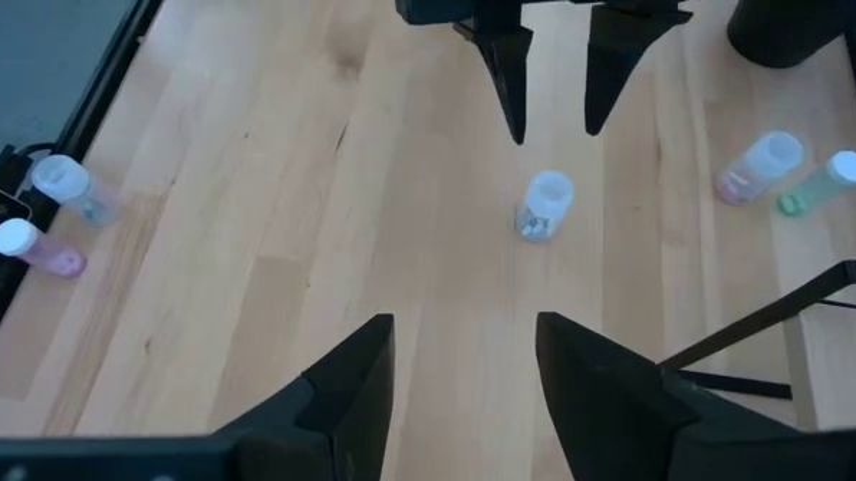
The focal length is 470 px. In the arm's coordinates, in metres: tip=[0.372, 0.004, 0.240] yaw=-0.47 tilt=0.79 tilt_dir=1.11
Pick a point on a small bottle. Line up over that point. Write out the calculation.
Small bottle: pixel (20, 241)
Where the gripper would land: (441, 425)
Offset right in the picture ~ -0.297 m
Offset up in the picture ~ 0.115 m
Picture right, in the arm's axes = (cos(yaw), sin(yaw)) = (cos(-0.47), sin(-0.47)) = (0.892, -0.453)
Picture up, in the arm's axes = (-sin(yaw), cos(yaw)) = (0.453, 0.892)
Move = offset right * picture right + offset up * picture up = -0.297 * (0.892, -0.453) + 0.115 * (0.453, 0.892) = (-0.213, 0.237) m
Target = tip + move = (0.372, 0.004) + (-0.213, 0.237) = (0.159, 0.241) m
Length of the move = sqrt((-0.213)**2 + 0.237**2) = 0.319 m
Lined up before moving (within 0.02 m)? 0.319 >= 0.02, so no
